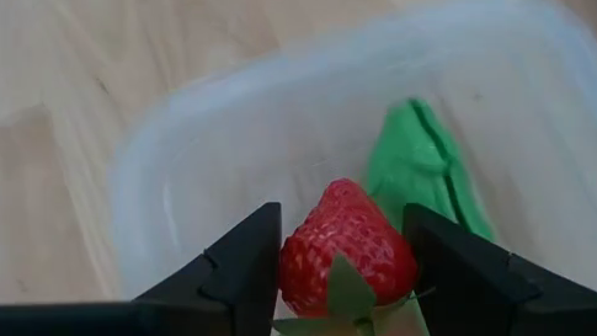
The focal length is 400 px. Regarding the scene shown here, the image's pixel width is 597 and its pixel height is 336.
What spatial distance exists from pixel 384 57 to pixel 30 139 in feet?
0.47

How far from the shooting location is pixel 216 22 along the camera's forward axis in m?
0.16

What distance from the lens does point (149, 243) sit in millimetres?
150

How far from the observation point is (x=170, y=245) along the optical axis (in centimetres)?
15.0

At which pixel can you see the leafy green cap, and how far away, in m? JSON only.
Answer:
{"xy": [344, 298], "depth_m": 0.086}

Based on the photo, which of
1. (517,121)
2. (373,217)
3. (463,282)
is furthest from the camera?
(517,121)

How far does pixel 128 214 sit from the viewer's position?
0.15 m

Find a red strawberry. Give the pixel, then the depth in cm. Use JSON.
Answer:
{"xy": [344, 252], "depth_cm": 8.8}

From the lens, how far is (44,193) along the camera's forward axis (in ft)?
0.51

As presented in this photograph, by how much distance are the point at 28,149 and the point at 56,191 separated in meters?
0.02

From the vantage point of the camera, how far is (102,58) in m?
0.16

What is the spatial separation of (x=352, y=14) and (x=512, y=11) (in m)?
0.06

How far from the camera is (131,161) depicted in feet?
0.51

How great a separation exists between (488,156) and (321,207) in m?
0.08

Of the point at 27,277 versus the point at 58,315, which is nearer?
the point at 58,315

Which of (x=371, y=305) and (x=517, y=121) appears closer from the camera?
(x=371, y=305)

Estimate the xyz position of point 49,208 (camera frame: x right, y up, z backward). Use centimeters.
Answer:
(-9.5, -1.5, -15.5)

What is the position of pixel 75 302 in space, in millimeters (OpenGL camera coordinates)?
(-82, -49, -149)

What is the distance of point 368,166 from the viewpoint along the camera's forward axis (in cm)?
14.1
